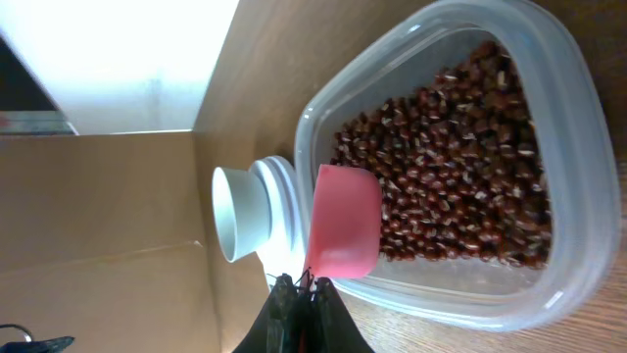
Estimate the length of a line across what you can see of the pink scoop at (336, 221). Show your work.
True size ≈ 2.5 cm
Endpoints: (311, 219), (379, 226)
Apparent size = √((379 − 311)² + (226 − 219)²) = 68 px
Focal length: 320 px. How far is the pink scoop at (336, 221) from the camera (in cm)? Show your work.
Depth = focal length × true size / apparent size = 320 × 2.5 / 68 = 11.8 cm
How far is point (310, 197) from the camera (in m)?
0.217
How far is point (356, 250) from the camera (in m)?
0.108
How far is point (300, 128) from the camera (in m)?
0.211
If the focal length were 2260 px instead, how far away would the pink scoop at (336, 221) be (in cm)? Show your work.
Depth = focal length × true size / apparent size = 2260 × 2.5 / 68 = 83.1 cm
